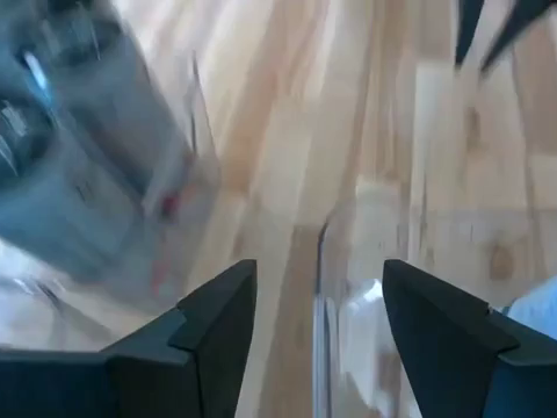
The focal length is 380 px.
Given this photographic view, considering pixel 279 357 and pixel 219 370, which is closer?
pixel 219 370

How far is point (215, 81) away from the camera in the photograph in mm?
392

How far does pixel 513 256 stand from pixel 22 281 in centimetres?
38.1

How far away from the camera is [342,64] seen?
380 millimetres

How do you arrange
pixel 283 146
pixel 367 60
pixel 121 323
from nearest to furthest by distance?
pixel 121 323 < pixel 283 146 < pixel 367 60

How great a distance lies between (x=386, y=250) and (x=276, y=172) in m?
0.11

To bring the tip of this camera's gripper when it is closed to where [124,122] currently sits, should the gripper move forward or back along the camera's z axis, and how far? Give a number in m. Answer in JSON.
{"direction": "forward", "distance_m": 0.102}

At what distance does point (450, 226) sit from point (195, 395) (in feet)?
0.88

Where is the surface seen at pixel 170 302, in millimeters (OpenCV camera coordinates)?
(-81, 70, 284)

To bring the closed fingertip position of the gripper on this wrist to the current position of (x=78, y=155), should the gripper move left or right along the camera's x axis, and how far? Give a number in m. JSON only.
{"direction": "left", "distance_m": 0.113}

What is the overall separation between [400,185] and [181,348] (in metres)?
0.28

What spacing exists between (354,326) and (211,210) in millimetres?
147

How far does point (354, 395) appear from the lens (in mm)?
237

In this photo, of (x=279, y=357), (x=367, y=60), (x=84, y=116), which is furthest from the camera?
(x=367, y=60)

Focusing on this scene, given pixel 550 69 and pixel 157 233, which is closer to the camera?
pixel 157 233

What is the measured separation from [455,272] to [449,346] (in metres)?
0.22

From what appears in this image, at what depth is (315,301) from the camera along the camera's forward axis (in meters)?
0.27

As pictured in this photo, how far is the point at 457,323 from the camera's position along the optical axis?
6.7 centimetres

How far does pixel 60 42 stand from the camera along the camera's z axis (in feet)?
0.61

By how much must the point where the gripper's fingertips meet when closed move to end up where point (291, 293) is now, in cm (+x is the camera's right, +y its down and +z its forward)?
(-0.4, 4.1, 16.6)

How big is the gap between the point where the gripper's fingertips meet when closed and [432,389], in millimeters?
41

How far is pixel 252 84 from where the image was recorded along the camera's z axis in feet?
1.26

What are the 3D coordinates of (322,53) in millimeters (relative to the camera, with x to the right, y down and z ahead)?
(46, -162, 392)

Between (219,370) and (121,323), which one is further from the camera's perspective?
(121,323)

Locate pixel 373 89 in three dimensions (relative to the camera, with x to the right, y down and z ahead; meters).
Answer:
(0.091, -0.114, 0.359)

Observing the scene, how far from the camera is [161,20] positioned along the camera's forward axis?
45.2cm

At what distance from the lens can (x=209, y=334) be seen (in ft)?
0.21
